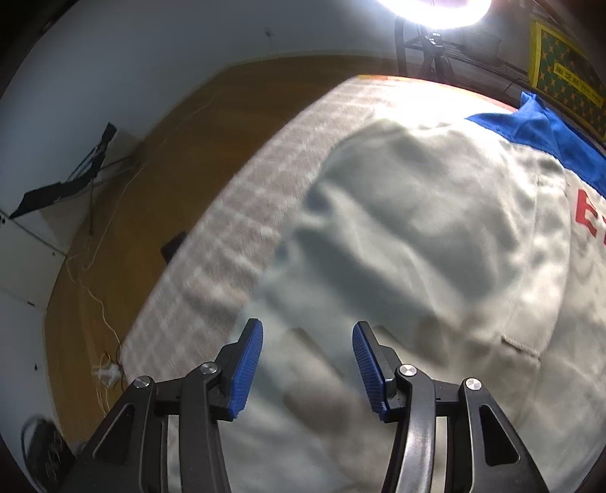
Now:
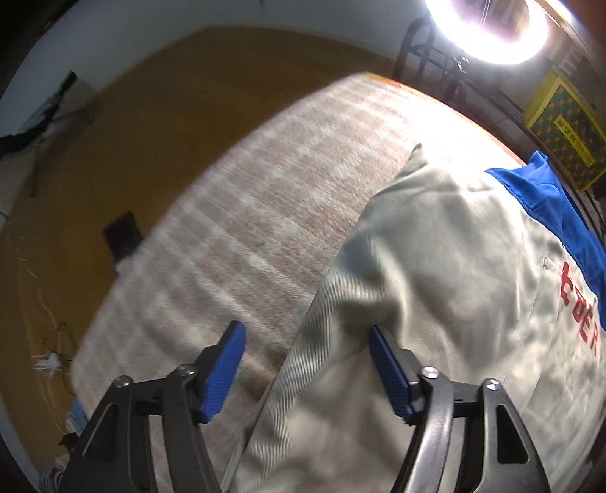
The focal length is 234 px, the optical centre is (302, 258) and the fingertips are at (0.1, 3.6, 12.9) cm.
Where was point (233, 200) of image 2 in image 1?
[250, 193]
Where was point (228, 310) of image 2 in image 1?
[243, 267]
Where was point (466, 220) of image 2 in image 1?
[420, 153]
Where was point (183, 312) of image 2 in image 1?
[210, 277]
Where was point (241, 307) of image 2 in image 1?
[252, 264]
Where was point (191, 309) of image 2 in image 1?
[216, 273]
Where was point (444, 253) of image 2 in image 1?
[396, 179]
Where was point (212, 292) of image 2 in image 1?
[232, 257]
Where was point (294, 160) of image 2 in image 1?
[294, 156]
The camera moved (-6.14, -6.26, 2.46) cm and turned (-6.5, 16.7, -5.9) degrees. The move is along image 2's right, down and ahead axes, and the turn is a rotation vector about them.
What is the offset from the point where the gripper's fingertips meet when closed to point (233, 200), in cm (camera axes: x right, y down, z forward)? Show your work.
Match in image 1: (250, 193)
Lens distortion: small
With the camera's turn undone = (250, 193) rotated by (6.5, -16.7, 5.9) degrees = (177, 144)
Parallax in x = 177 - 233 = -56 px
Pixels from centre = 177 - 302 = -125 px
Depth = (focal length · move right - pixels from centre · move ahead) / parallax = (234 · (-6.14) - (-125) · 2.46) / (-56) = (-1436.76 - (-307.5)) / (-56) = -1129.26 / (-56) = 20.2 cm
Right of the camera ≈ -6.3 cm
Down from the camera ≈ -5.2 cm
Offset = (right, down, depth) - fingertips = (-6.3, -5.2, 20.2) - (0.1, 3.6, 12.9) = (-6.4, -8.8, 7.3) cm
Would closing now pinch that exact spot? no
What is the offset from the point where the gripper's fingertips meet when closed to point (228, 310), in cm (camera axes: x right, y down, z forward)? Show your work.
Match in image 1: (243, 267)
Lens distortion: small
With the camera's turn undone = (243, 267) rotated by (6.5, -16.7, 5.9) degrees = (163, 229)
Parallax in y = 229 - 310 = -81 px
Pixels from centre = 229 - 258 = -29 px
Depth = (focal length · move down - pixels from centre · move ahead) / parallax = (234 · (-6.26) - (-29) · 2.46) / (-81) = (-1464.84 - (-71.34)) / (-81) = -1393.5 / (-81) = 17.2 cm
Right of the camera ≈ -5.8 cm
Down from the camera ≈ 4.0 cm
Offset = (right, down, depth) - fingertips = (-5.8, 4.0, 17.2) - (0.1, 3.6, 12.9) = (-5.9, 0.4, 4.3) cm
Would closing now pinch that exact spot? no
